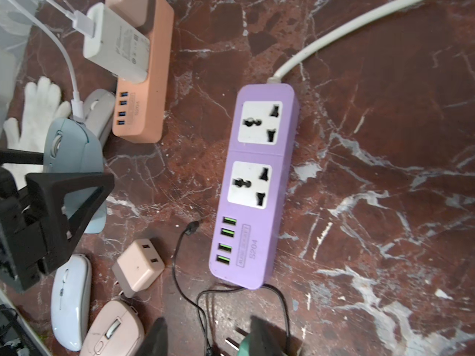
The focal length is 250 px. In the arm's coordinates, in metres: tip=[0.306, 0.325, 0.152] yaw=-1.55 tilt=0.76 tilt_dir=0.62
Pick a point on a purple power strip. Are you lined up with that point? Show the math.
Purple power strip: pixel (265, 121)
Where the gripper would land if lowered vertically: (284, 269)
Gap right in the picture ≈ -0.006 m
Gap up in the picture ≈ 0.116 m
Picture right, in the arm's axes = (cos(yaw), sin(yaw)) = (cos(-1.55), sin(-1.55)) = (0.021, -1.000)
Picture up, in the arm's axes = (-sin(yaw), cos(yaw)) = (1.000, 0.021)
Move = gap right × picture right + gap up × picture up = -0.006 × (0.021, -1.000) + 0.116 × (1.000, 0.021) = (0.116, 0.008) m
Goal = tip + move = (0.306, 0.325) + (0.116, 0.008) = (0.422, 0.333) m
Length of the move = √(0.116² + 0.008²) = 0.116 m
Lined up (within 0.02 m)? 0.116 ≥ 0.02, so no
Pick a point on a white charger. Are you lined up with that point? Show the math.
White charger: pixel (117, 49)
Where the gripper would land if lowered vertically: (284, 269)
Gap right in the picture ≈ -0.132 m
Gap up in the picture ≈ 0.191 m
Picture right, in the arm's axes = (cos(yaw), sin(yaw)) = (cos(-1.55), sin(-1.55)) = (0.021, -1.000)
Picture up, in the arm's axes = (-sin(yaw), cos(yaw)) = (1.000, 0.021)
Move = gap right × picture right + gap up × picture up = -0.132 × (0.021, -1.000) + 0.191 × (1.000, 0.021) = (0.188, 0.136) m
Goal = tip + move = (0.306, 0.325) + (0.188, 0.136) = (0.494, 0.461) m
Length of the move = √(0.188² + 0.136²) = 0.232 m
Lined up (within 0.02 m)? 0.232 ≥ 0.02, so no
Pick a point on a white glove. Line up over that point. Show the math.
White glove: pixel (43, 111)
Where the gripper would land if lowered vertically: (284, 269)
Gap right in the picture ≈ -0.374 m
Gap up in the picture ≈ 0.207 m
Picture right, in the arm's axes = (cos(yaw), sin(yaw)) = (cos(-1.55), sin(-1.55)) = (0.021, -1.000)
Picture up, in the arm's axes = (-sin(yaw), cos(yaw)) = (1.000, 0.021)
Move = gap right × picture right + gap up × picture up = -0.374 × (0.021, -1.000) + 0.207 × (1.000, 0.021) = (0.199, 0.378) m
Goal = tip + move = (0.306, 0.325) + (0.199, 0.378) = (0.505, 0.703) m
Length of the move = √(0.199² + 0.378²) = 0.427 m
Lined up already (within 0.02 m)? 0.427 ≥ 0.02, so no
